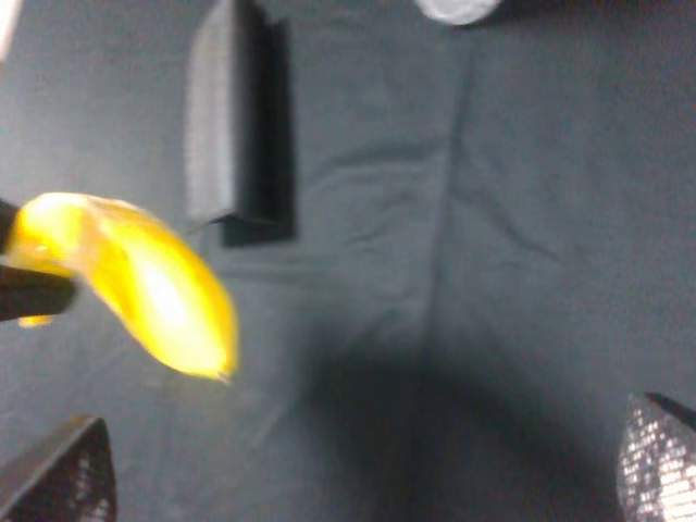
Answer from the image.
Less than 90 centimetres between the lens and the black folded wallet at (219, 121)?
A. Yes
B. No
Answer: A.
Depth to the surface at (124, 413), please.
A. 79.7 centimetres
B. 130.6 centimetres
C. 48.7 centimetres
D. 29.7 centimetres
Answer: C.
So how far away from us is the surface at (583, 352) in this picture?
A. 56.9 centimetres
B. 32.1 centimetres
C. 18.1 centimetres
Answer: B.
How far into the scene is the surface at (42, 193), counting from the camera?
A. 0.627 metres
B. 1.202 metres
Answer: A.
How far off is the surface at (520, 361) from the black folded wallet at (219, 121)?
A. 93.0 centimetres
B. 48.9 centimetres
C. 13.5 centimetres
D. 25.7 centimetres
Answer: D.
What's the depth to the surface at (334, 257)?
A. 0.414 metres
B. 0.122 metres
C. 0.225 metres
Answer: A.
